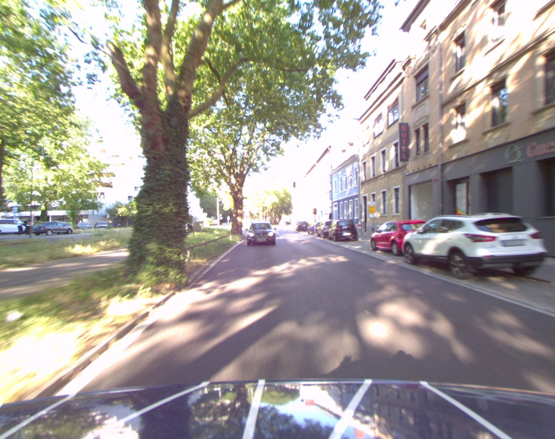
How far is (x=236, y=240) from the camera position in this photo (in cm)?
2245

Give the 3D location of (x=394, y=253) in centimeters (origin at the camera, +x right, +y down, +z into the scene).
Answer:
(474, 138, 1317)

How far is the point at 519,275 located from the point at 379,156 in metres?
19.9

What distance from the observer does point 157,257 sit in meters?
7.03

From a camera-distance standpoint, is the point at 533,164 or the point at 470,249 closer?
the point at 470,249

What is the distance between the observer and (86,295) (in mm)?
6117

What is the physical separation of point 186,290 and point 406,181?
1801 centimetres

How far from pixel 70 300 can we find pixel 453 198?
1728 cm

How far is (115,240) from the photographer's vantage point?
18074 mm

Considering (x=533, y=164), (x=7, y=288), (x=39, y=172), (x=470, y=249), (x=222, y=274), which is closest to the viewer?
(x=7, y=288)

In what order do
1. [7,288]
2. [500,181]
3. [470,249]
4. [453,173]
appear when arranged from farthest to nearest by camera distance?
[453,173], [500,181], [470,249], [7,288]

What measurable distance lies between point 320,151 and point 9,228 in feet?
156

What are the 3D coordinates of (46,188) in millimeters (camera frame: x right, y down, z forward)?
(-34857, -4671, 45682)

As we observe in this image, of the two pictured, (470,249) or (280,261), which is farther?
(280,261)

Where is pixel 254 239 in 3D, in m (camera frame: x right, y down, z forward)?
(-1.42, 1.21, 18.76)

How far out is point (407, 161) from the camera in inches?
816

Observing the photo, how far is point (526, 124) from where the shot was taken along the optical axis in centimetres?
1195

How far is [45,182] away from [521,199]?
161 ft

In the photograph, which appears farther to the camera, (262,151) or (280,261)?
(262,151)

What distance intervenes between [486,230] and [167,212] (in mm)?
7585

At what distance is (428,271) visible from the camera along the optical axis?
32.7 feet

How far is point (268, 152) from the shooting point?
116 ft

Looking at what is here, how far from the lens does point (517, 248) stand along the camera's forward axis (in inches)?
292
